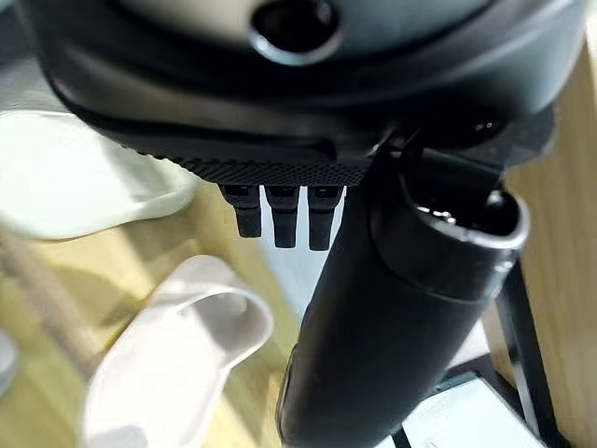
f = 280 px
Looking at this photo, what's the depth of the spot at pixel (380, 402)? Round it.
Around 7 cm.
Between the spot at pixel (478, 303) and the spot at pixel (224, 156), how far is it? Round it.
6 cm or so.
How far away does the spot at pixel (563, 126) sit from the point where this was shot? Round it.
Maybe 21 cm.
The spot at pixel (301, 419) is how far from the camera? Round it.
The spot at pixel (301, 419) sits about 9 cm away.
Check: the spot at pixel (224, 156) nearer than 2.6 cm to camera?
nope
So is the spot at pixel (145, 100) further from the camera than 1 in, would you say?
yep
